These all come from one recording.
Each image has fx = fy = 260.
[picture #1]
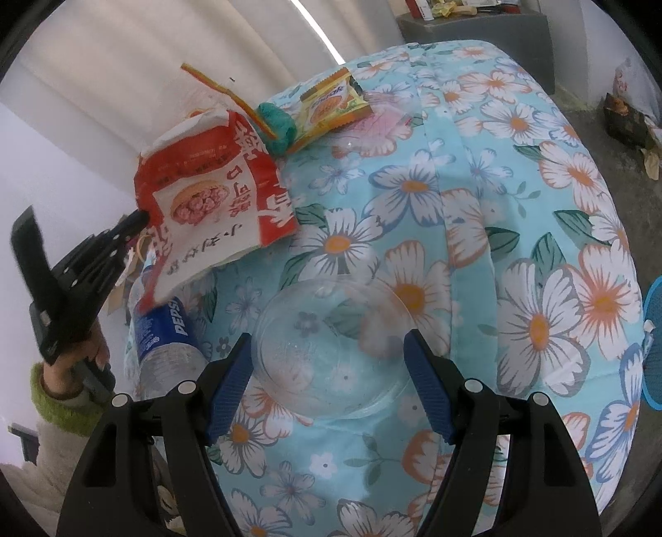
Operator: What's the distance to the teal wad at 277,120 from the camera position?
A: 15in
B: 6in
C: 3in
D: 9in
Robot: D
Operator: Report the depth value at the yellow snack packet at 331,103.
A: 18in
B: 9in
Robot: B
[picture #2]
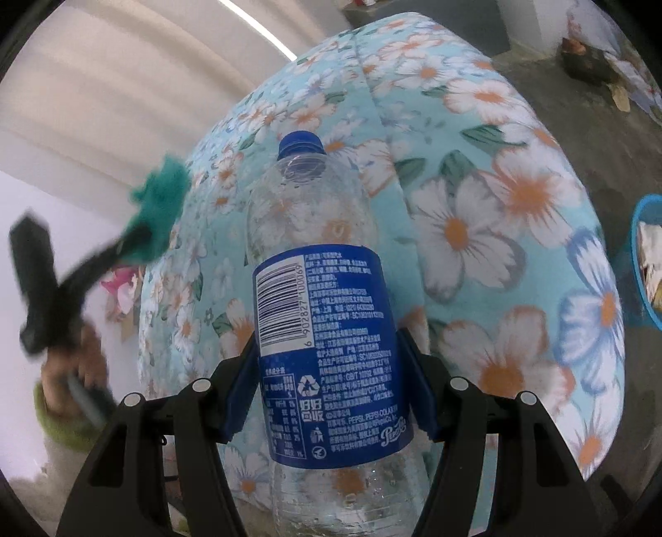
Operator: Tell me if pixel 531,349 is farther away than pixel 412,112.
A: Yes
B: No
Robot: B
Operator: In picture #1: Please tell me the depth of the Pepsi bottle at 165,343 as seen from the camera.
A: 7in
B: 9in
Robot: A
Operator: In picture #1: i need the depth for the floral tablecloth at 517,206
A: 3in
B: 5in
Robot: B
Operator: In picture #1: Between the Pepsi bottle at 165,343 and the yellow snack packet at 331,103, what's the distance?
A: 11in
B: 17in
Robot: A
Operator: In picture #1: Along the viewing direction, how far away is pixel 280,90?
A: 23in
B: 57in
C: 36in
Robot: C
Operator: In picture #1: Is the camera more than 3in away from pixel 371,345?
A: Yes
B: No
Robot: A
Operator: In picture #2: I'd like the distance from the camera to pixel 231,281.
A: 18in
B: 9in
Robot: B
